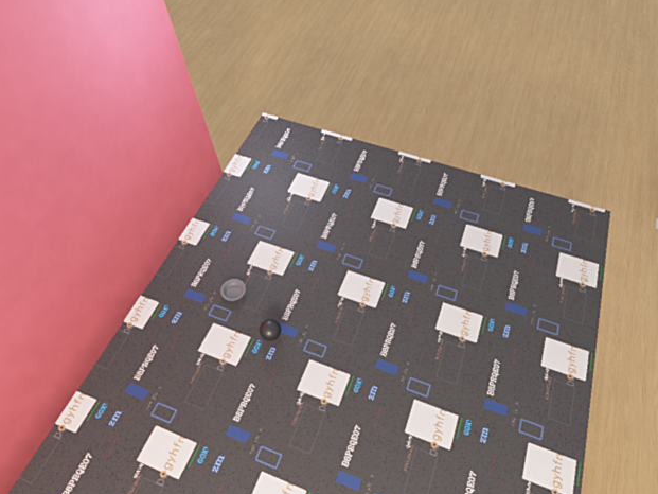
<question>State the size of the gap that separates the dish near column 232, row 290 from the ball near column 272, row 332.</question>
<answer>~8.0 cm.</answer>
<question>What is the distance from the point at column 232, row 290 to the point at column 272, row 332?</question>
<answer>~14.7 cm.</answer>
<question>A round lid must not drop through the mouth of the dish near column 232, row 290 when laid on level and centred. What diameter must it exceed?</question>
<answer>~4.2 cm.</answer>
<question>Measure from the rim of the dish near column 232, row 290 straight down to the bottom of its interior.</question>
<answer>~0.9 cm.</answer>
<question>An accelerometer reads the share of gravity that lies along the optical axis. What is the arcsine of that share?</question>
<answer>~58°.</answer>
